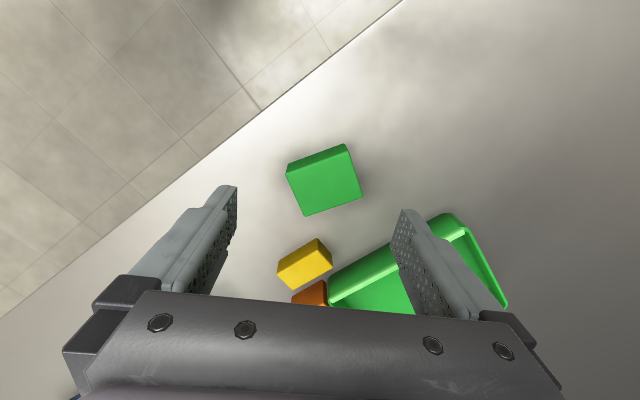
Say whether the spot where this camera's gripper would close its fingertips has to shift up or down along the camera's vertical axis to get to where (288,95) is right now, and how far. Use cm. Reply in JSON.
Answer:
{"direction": "up", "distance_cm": 8.8}

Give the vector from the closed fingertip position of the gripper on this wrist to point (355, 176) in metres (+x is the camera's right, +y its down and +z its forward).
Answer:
(0.027, -0.028, 0.038)

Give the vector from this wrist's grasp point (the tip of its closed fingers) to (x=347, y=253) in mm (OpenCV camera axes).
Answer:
(28, 42, 101)

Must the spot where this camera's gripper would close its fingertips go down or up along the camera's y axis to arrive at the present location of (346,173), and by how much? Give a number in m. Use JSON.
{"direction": "up", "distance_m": 0.030}

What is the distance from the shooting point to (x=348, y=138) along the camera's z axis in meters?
0.204

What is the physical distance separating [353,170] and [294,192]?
0.047 metres

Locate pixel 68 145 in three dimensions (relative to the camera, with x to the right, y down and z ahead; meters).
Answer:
(-0.915, -0.198, 0.933)

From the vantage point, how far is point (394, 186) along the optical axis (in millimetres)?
224

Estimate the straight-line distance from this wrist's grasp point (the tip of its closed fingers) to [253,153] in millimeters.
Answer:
89

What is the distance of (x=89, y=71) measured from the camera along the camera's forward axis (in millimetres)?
831

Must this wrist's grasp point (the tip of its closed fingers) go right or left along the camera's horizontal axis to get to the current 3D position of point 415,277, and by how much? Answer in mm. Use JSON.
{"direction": "right", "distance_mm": 47}

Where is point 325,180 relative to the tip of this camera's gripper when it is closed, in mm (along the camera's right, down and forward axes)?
(5, -25, 38)

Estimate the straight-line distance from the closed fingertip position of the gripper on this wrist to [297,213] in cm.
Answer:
8.2

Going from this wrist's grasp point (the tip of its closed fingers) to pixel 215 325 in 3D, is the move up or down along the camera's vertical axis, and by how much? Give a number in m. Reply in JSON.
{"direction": "down", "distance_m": 0.016}

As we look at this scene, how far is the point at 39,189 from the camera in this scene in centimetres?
100.4

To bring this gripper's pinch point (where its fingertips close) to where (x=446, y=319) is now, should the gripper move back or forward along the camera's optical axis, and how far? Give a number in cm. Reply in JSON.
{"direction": "back", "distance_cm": 8.6}

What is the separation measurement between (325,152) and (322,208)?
1.72 inches

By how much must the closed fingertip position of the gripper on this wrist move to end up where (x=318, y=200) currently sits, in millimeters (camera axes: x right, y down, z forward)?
(0, -10, 45)

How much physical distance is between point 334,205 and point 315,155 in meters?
0.042

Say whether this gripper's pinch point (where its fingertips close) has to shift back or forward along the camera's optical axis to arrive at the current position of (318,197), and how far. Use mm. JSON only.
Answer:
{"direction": "forward", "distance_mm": 44}
